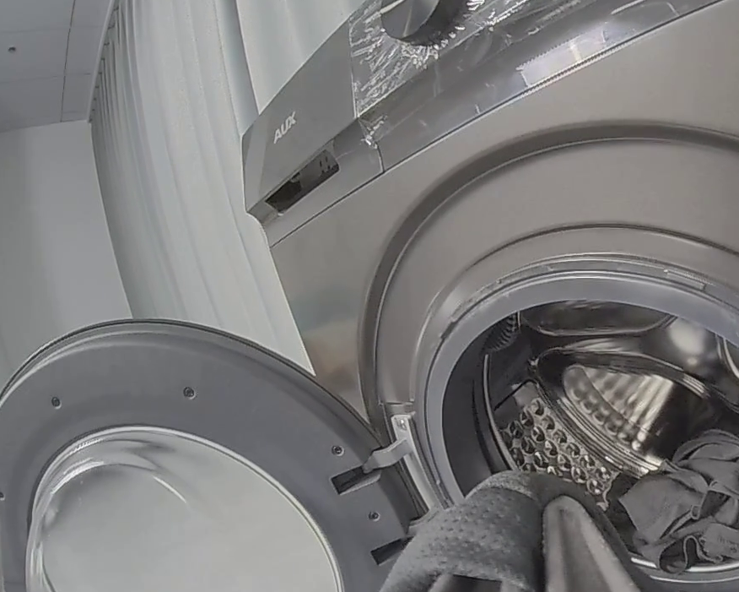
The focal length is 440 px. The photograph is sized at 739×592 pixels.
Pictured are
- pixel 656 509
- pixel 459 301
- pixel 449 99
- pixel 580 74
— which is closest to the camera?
pixel 580 74

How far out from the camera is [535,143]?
0.21m

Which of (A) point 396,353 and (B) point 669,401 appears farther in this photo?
(B) point 669,401

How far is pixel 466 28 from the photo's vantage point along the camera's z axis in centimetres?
20.9

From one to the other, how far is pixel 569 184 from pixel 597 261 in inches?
1.74

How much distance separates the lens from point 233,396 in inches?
14.65

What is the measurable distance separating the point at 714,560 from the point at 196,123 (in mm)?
1882

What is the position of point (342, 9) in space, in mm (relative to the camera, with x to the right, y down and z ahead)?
(-96, -628, 893)

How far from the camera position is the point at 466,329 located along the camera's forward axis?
0.29 m

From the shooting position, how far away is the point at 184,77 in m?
1.67

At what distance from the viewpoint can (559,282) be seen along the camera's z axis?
0.728 ft

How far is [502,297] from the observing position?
25.6 cm

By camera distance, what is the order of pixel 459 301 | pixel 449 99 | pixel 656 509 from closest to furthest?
pixel 449 99
pixel 459 301
pixel 656 509

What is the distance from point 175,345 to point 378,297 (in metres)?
0.17

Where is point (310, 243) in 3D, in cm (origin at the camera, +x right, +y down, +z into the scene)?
(-5.3, -4.6, 40.3)

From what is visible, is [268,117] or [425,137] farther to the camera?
[268,117]

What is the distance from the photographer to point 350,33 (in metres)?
0.30

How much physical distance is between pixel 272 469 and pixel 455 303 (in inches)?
8.43

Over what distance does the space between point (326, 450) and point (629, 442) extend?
455 millimetres

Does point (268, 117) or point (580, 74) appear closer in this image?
point (580, 74)

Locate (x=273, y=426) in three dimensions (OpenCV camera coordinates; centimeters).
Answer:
(-8.2, 10.6, 37.3)

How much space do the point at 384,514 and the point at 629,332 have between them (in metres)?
0.36

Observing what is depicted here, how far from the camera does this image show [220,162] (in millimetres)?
1517
